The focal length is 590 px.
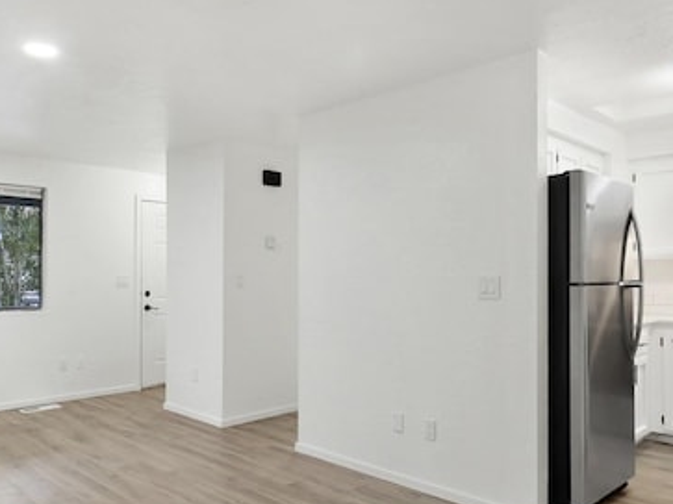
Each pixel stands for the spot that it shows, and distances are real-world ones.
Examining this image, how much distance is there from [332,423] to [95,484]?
1.57 m

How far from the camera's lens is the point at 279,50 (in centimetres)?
303

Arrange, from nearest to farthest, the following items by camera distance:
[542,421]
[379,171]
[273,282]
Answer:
[542,421] < [379,171] < [273,282]

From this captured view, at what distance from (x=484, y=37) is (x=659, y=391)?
10.3 feet

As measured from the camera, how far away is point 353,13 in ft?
8.65

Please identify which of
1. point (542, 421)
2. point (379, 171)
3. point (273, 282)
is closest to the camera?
point (542, 421)

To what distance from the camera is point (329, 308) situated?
4.06 m

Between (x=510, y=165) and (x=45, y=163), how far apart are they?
14.7 feet

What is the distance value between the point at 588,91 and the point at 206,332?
3362mm

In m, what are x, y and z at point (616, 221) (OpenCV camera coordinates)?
(1.53, -0.16, 3.48)

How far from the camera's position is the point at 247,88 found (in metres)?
3.62

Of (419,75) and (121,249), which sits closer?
(419,75)

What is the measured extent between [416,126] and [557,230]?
100cm

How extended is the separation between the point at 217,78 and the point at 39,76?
1015mm

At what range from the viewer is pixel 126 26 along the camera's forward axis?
2.66 meters

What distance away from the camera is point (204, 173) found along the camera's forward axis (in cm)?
513

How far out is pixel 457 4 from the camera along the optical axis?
8.52 ft

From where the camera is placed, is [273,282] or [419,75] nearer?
[419,75]

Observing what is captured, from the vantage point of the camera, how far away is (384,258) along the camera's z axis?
3.75 meters

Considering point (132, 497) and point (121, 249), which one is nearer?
point (132, 497)

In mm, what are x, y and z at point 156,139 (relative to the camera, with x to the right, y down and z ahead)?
(-1528, -947, 4911)

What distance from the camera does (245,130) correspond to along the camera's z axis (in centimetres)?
472

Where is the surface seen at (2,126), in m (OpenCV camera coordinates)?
(-2.58, -0.97, 4.36)
